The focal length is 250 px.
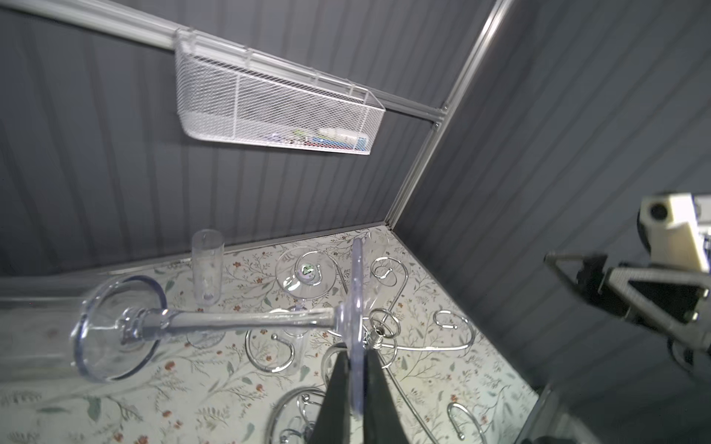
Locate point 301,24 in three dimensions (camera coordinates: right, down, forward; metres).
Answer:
(-0.106, -0.362, 0.485)

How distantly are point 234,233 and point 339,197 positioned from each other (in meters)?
0.35

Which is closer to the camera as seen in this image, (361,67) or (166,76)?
(166,76)

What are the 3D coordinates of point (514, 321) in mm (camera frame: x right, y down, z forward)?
(499, 291, 780)

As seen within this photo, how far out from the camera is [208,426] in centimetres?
41.6

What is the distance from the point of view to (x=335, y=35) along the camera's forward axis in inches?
20.97

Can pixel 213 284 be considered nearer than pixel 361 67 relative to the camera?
Yes

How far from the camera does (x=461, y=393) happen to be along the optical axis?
61.9 cm

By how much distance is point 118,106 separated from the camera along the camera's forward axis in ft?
1.36

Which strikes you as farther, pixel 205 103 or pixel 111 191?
pixel 111 191

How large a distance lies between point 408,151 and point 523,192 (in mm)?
390

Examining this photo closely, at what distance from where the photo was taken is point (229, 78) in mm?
376

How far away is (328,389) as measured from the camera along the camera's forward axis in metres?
0.07

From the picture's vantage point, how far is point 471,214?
853 mm

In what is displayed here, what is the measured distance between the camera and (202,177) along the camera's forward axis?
56.4 centimetres

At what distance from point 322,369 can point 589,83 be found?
888 millimetres

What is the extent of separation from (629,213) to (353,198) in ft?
2.39
